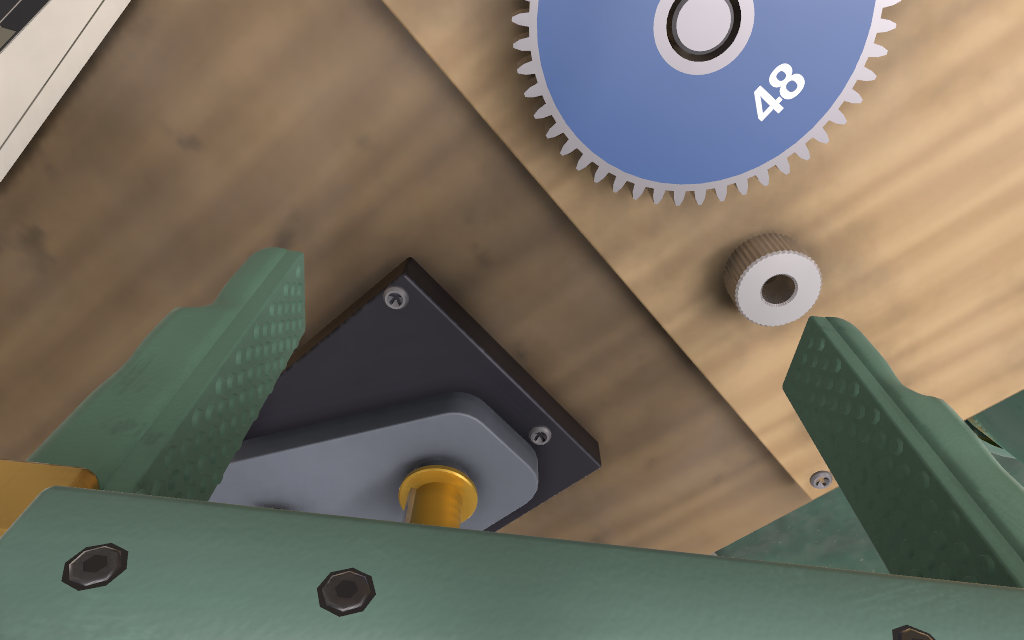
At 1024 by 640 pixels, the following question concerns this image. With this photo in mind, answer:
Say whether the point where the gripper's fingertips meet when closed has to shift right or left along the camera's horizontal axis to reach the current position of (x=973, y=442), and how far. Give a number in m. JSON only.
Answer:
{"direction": "right", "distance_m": 0.067}

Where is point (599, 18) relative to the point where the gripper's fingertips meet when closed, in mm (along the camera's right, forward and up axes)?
(13, 24, 79)

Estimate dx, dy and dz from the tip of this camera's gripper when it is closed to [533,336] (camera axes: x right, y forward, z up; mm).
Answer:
(-1, 113, -6)

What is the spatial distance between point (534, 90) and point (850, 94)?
0.086 m

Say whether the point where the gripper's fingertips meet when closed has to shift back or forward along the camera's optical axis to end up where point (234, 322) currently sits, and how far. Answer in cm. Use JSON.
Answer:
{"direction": "back", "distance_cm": 3.6}

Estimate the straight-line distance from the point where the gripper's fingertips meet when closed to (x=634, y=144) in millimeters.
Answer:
69

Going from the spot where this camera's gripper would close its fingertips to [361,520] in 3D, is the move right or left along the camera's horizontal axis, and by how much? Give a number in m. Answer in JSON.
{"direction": "left", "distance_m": 0.024}

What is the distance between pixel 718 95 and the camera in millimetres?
186

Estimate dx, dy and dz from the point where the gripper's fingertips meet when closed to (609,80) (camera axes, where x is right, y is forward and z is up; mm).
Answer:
(17, 32, 66)

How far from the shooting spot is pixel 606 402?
0.281 m

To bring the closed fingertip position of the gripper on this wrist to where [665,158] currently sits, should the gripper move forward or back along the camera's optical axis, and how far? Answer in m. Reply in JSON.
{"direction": "forward", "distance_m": 0.042}

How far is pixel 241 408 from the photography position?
0.117 meters

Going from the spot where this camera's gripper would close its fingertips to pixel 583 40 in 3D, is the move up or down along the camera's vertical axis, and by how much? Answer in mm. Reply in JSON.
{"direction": "up", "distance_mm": 74}

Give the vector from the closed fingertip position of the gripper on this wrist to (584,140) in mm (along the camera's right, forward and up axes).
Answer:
(11, 40, 51)

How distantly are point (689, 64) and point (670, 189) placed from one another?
0.114 ft

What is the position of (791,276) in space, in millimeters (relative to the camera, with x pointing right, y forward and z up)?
(91, 221, 14)

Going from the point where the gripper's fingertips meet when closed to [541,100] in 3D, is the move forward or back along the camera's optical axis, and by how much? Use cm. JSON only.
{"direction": "forward", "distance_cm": 4.3}

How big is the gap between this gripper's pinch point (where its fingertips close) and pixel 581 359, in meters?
0.121

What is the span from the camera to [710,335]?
251 mm

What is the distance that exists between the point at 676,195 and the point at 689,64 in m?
0.037
